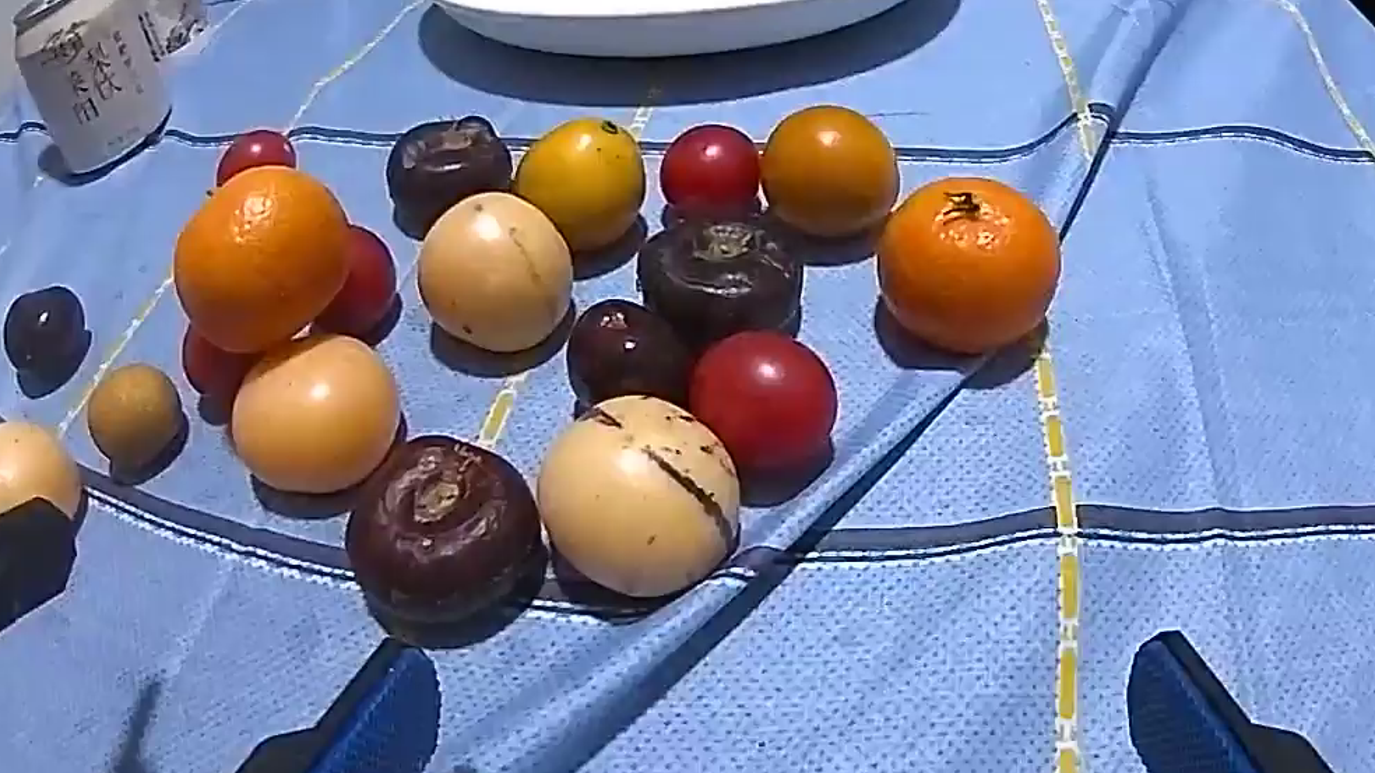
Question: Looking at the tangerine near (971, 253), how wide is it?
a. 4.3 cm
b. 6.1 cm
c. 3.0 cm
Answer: a. 4.3 cm

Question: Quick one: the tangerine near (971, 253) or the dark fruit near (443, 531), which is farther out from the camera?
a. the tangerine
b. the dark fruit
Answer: a. the tangerine

